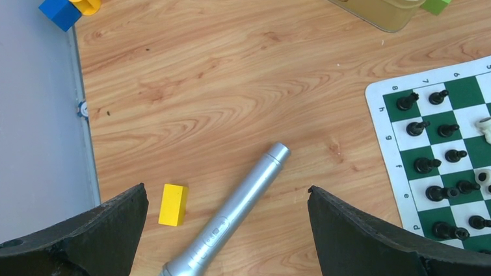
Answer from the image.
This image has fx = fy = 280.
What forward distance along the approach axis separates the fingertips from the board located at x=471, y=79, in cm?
21.2 cm
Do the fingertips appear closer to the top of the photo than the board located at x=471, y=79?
nope
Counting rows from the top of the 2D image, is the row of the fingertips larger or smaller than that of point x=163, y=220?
smaller
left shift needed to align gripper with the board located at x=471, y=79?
nope
